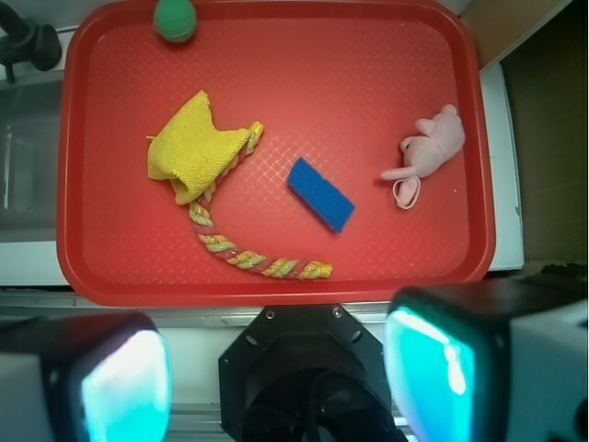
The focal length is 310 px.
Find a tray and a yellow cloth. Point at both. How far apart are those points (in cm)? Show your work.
Tray: pixel (277, 287), depth ≈ 27.2 cm
Yellow cloth: pixel (195, 146), depth ≈ 25.1 cm
Offset across the image ≈ 13.9 cm
Depth offset = 27.2 − 25.1 = 2.1 cm
Straight-line distance = √(offset across the image² + depth offset²) = √(13.9² + 2.1²) = 14.1 cm
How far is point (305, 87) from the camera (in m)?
0.292
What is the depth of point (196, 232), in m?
0.279
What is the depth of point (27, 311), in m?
0.276
